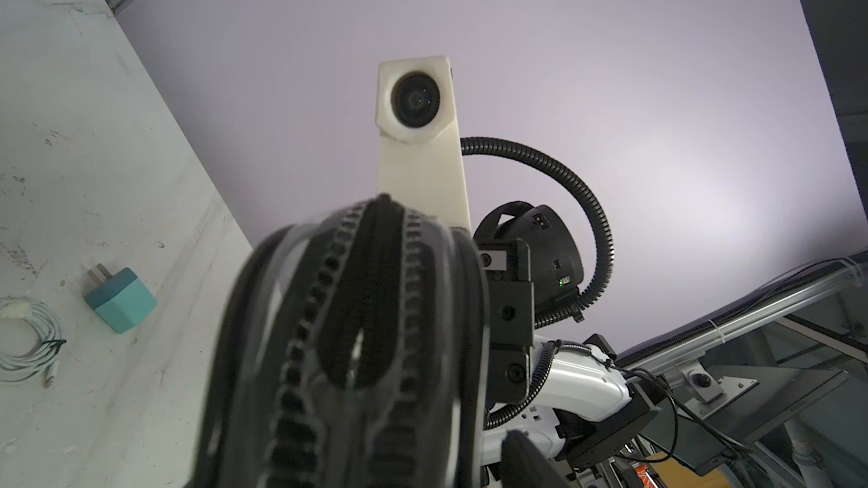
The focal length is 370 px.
How far in the gripper's pointing direction does the teal plug at column 121, row 300 lie beyond the fingertips in cm? A rough figure will do.
=> Around 22 cm
The gripper needs to line up with the teal plug at column 121, row 300; what side-to-side move does that take in cm? A rough figure will do.
=> Left by 24 cm
